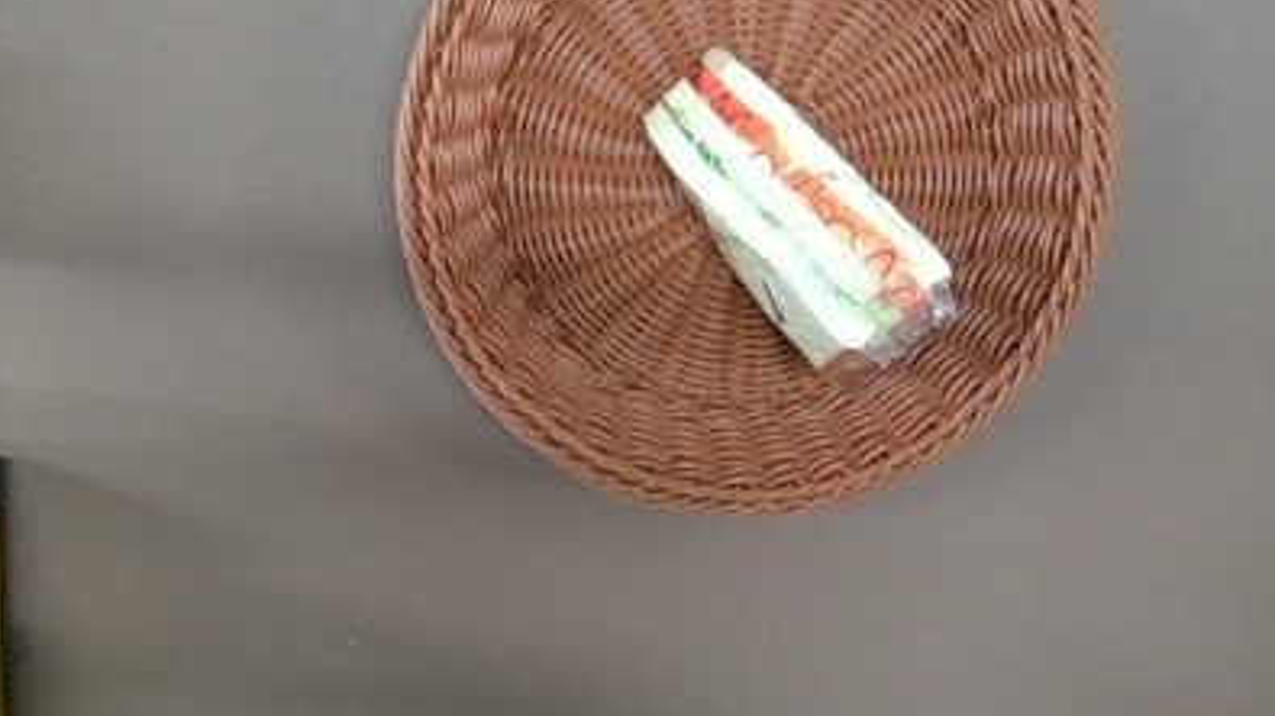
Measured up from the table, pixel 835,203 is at 9 cm.
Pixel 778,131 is 6 cm above the table.
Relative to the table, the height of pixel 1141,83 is 0 cm.
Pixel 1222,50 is 0 cm above the table.
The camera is 56 cm above the table.
